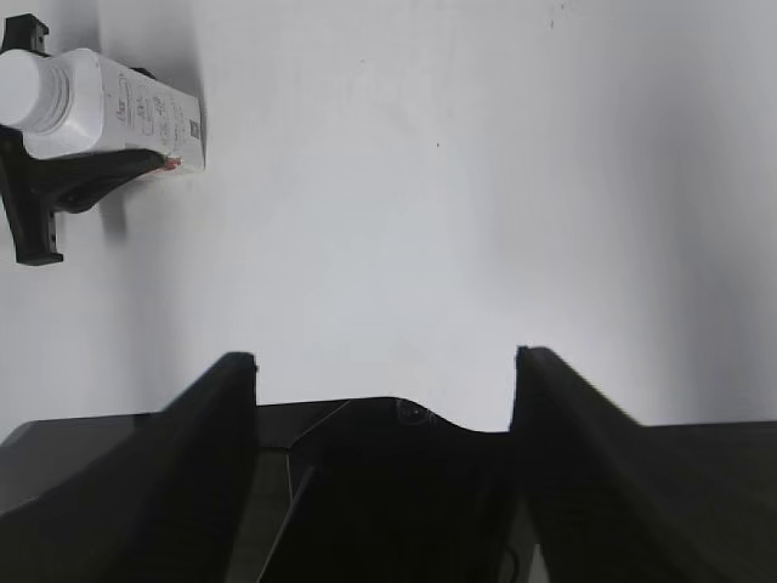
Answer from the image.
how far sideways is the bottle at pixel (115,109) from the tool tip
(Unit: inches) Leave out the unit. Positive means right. -6.1
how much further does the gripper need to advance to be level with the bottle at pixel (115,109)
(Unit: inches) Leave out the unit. 10.6
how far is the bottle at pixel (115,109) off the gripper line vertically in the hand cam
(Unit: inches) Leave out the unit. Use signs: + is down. -0.5
